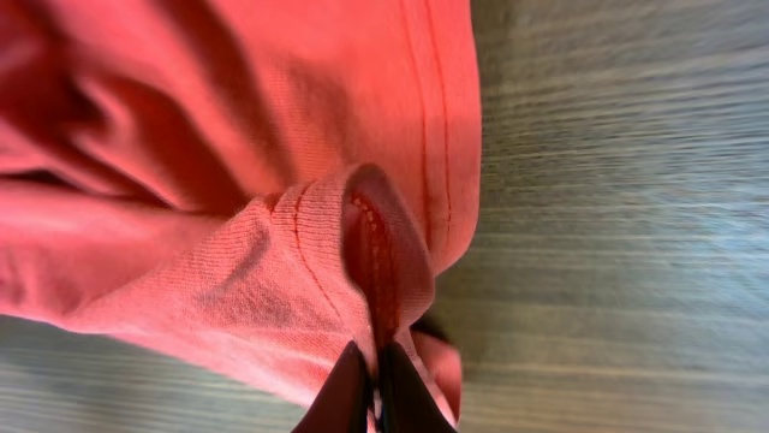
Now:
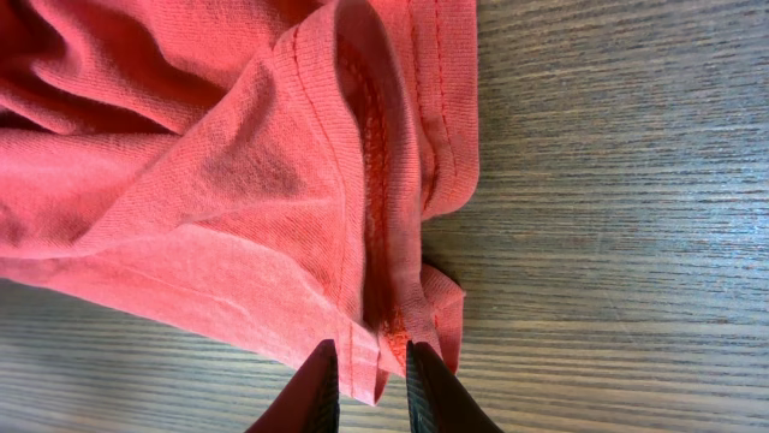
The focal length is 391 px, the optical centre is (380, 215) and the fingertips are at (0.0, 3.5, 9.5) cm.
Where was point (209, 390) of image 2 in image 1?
[220, 420]
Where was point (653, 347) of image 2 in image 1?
[637, 389]
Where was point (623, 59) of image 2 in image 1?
[601, 146]
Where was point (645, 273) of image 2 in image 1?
[628, 325]
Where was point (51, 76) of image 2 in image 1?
[93, 143]
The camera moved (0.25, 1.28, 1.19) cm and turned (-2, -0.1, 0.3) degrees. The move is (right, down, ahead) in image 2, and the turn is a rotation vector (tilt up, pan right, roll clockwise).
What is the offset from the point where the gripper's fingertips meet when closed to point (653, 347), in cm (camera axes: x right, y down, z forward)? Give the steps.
In image 1: (637, 389)
Lens distortion: small
Corrected for the turn = (637, 389) rotated by (2, 0.1, -0.3) degrees = (635, 372)
Disparity in y = 372 - 347 = 25 px
Pixels from centre = 372 - 215 = 157 px
Depth = (focal length × move down - pixels from centre × move ahead) / disparity = (391 × 1.28 - 157 × 1.19) / 25 = (500.48 - 186.83) / 25 = 313.65 / 25 = 12.5 cm
Right of the camera = (x - centre x) × depth / focal length = (653 - 380) × 12.5 / 391 = 8.7 cm
Down from the camera = (y - centre y) × depth / focal length = (347 - 215) × 12.5 / 391 = 4.2 cm
Offset = (right, down, depth) - fingertips = (8.7, 4.2, 12.5) - (0.0, 3.5, 9.5) = (8.7, 0.7, 3.0) cm
Would the fingertips close on that exact spot? no
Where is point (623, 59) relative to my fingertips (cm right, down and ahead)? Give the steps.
In image 1: (601, 146)
Lens distortion: small
Corrected for the turn = (601, 146) rotated by (2, 0.1, -0.3) degrees = (603, 131)
Disparity in y = 131 - 59 = 72 px
Pixels from centre = 131 - 215 = -84 px
Depth = (focal length × move down - pixels from centre × move ahead) / disparity = (391 × 1.28 - (-84) × 1.19) / 72 = (500.48 - (-99.96)) / 72 = 600.44 / 72 = 8.3 cm
Right of the camera = (x - centre x) × depth / focal length = (623 - 380) × 8.3 / 391 = 5.2 cm
Down from the camera = (y - centre y) × depth / focal length = (59 - 215) × 8.3 / 391 = -3.3 cm
Offset = (right, down, depth) - fingertips = (5.2, -3.3, 8.3) - (0.0, 3.5, 9.5) = (5.2, -6.8, -1.2) cm
Would the fingertips close on that exact spot? no
